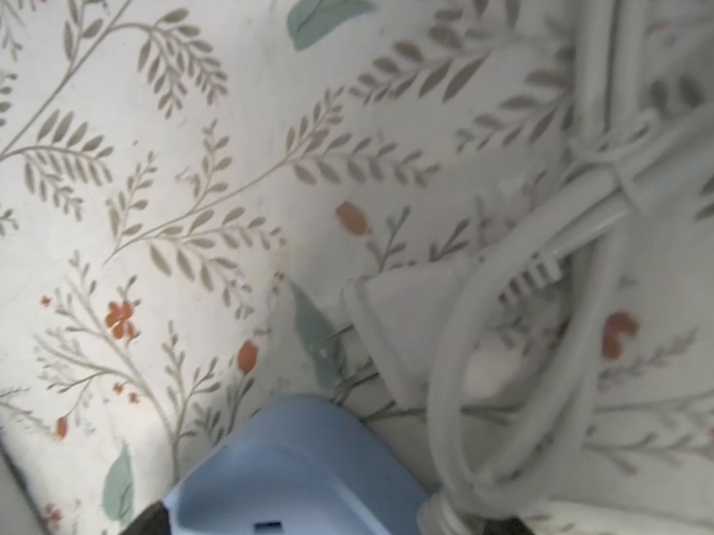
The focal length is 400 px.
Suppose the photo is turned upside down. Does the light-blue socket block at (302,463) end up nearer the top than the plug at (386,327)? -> yes
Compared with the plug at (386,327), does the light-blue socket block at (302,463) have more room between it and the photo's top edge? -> yes
